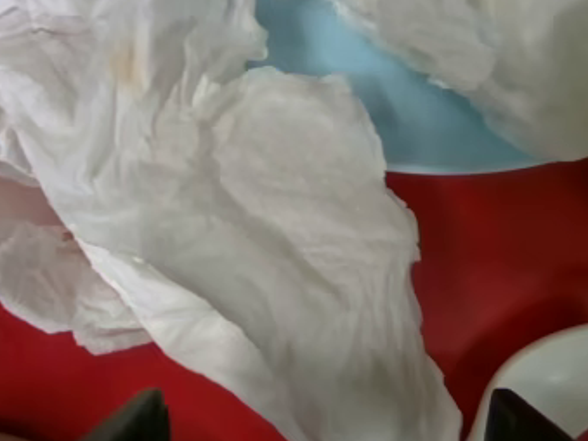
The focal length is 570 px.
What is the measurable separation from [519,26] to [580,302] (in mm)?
87

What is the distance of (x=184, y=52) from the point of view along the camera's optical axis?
0.275 feet

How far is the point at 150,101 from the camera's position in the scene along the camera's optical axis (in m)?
0.082

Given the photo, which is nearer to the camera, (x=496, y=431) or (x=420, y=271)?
(x=496, y=431)

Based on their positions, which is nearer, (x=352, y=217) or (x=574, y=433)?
(x=352, y=217)

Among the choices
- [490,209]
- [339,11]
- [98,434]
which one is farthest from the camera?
[490,209]

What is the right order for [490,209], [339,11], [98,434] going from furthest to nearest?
[490,209] > [339,11] > [98,434]

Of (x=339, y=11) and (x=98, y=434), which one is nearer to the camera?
(x=98, y=434)

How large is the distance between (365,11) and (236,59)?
0.022 m

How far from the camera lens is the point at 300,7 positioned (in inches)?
4.53

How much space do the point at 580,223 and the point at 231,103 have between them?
0.319 ft

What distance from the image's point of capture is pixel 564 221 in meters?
0.135

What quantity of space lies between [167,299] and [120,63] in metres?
0.049

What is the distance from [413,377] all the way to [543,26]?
0.062 metres

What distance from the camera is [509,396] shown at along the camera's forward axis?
0.282ft

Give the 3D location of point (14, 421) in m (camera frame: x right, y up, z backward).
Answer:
(-0.067, -0.048, -0.140)

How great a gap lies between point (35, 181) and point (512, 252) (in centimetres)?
10.7

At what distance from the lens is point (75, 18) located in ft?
0.289

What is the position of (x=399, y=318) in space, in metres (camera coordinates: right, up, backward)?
(0.018, -0.016, -0.092)

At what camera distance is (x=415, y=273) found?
136 millimetres

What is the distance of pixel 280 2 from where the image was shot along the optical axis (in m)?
0.115

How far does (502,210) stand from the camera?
13.3 centimetres

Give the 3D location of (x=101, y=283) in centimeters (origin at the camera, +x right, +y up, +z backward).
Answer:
(-3.9, -1.3, -11.8)
